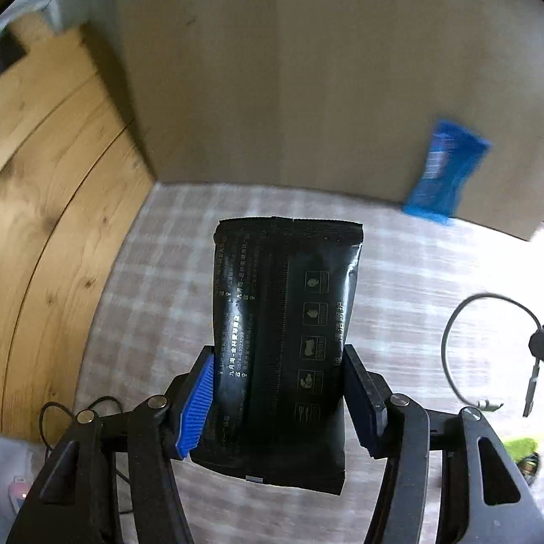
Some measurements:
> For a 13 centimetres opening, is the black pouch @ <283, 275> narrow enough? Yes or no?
Yes.
